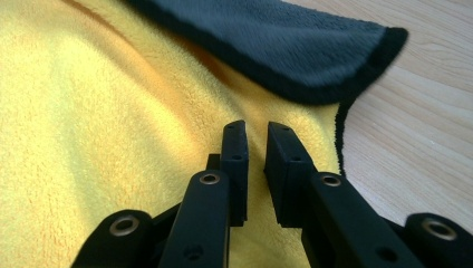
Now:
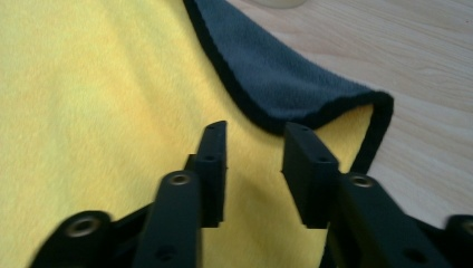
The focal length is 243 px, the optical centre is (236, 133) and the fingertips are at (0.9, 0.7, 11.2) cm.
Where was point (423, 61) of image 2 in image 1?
[427, 36]
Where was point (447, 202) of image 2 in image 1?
[442, 187]
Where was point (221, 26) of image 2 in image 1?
out of view
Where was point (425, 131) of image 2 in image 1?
[424, 110]
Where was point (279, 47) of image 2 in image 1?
[272, 4]
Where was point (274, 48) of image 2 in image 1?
[269, 7]
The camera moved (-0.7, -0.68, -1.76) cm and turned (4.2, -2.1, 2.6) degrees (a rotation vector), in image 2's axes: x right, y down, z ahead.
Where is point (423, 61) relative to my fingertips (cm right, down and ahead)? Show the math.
In image 1: (427, 36)
Lens distortion: small
Corrected for the turn = (427, 36) rotated by (-4.2, 2.1, -2.6) degrees = (432, 45)
Disparity in y = 45 − 61 = -16 px
Pixels from centre = 45 − 133 = -88 px
Depth = (focal length × move down − pixels from centre × move ahead) / disparity = (243 × (-0.68) − (-88) × (-1.76)) / (-16) = (-165.24 − 154.88) / (-16) = -320.12 / (-16) = 20.0 cm
Right of the camera ≈ 15.6 cm
Down from the camera ≈ -6.0 cm
From the fingertips = (right, down, depth) − fingertips = (15.6, -6.0, 20.0) − (0.9, 0.7, 11.2) = (14.7, -6.7, 8.8) cm
Would closing now pinch that exact spot? no
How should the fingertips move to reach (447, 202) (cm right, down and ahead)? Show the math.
In image 1: (442, 187)
Lens distortion: small
Corrected for the turn = (442, 187) rotated by (-4.2, 2.1, -2.6) degrees = (465, 198)
Disparity in x = 465 − 447 = 18 px
Pixels from centre = 465 − 236 = 229 px
Depth = (focal length × move right − pixels from centre × move ahead) / disparity = (243 × (-0.7) − 229 × (-1.76)) / 18 = (-170.1 − (-403.04)) / 18 = 232.94 / 18 = 12.9 cm
Right of the camera = (x − centre x) × depth / focal length = (447 − 236) × 12.9 / 243 = 11.2 cm
Down from the camera = (y − centre y) × depth / focal length = (202 − 133) × 12.9 / 243 = 3.7 cm
From the fingertips = (right, down, depth) − fingertips = (11.2, 3.7, 12.9) − (0.9, 0.7, 11.2) = (10.3, 3.0, 1.7) cm
Would closing now pinch that exact spot? no
